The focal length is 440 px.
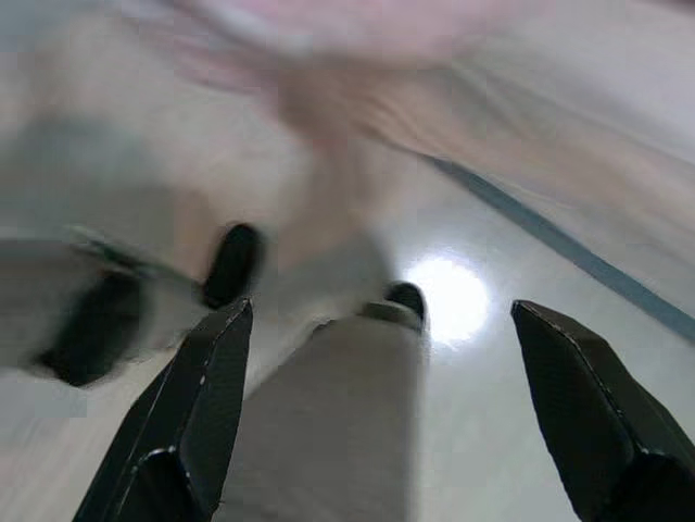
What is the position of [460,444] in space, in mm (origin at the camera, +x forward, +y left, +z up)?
(590, -152, -253)

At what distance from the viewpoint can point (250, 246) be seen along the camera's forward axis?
1.959 ft

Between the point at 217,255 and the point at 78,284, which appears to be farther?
the point at 217,255

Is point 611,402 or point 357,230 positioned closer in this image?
point 611,402

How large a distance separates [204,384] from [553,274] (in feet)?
1.855

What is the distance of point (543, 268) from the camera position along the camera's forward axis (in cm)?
56.5

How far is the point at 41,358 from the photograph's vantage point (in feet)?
0.901

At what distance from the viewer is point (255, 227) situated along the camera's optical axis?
60.0 cm

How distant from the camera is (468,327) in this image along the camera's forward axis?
58.5 cm

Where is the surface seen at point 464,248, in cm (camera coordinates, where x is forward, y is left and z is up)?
(57.5, -15.2, 1.0)

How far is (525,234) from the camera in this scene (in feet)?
1.845

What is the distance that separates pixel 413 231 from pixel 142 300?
0.353 meters

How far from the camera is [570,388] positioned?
8.2 cm

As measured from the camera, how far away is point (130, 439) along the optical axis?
0.070 metres

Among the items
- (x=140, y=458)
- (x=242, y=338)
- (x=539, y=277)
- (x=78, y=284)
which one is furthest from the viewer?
(x=539, y=277)

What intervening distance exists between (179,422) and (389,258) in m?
0.523

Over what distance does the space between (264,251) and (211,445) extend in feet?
1.752

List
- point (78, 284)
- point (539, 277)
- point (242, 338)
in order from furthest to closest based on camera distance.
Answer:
point (539, 277) > point (78, 284) > point (242, 338)

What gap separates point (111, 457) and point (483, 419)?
23.31 inches

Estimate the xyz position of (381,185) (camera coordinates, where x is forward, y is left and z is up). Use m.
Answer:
(0.574, -0.044, 0.092)

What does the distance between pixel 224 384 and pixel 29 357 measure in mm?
252

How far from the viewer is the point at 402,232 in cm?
58.0

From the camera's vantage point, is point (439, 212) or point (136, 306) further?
point (439, 212)
